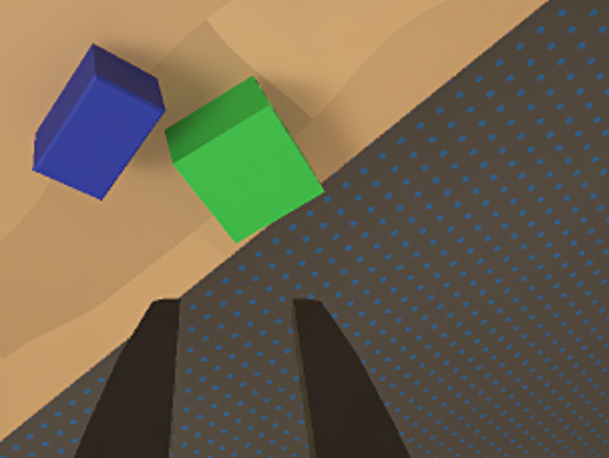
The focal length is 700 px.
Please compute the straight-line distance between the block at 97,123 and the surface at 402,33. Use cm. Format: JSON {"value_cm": 11.8}
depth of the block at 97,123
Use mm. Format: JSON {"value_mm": 216}
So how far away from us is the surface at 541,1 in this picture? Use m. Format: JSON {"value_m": 0.268}
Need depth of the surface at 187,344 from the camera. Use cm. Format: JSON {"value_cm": 133.0}
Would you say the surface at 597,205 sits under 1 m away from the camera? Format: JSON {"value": false}
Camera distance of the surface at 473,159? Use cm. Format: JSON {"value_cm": 124.8}
